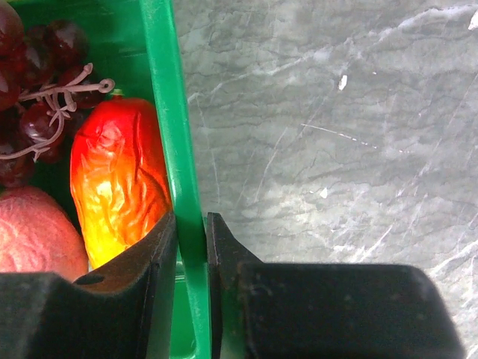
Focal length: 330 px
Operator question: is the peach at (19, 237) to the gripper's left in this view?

Yes.

